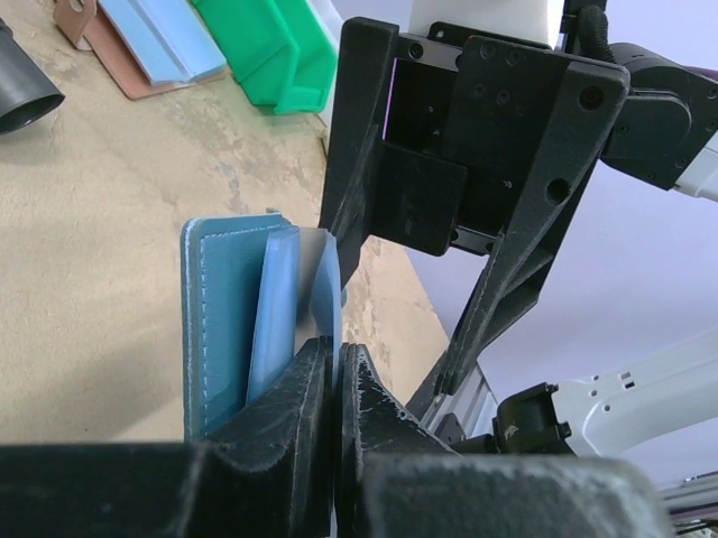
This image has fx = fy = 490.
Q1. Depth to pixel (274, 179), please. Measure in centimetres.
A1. Roughly 49.5 centimetres.

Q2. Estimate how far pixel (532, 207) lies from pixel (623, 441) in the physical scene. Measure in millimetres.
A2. Straight line: 330 millimetres.

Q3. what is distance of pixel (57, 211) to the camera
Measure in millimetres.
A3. It's 272 millimetres away.

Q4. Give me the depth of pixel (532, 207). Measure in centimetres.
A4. Estimated at 17.2 centimetres.

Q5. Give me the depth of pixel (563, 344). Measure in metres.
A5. Looks like 0.728 metres.

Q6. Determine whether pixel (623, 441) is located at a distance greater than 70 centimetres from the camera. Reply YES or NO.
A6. NO

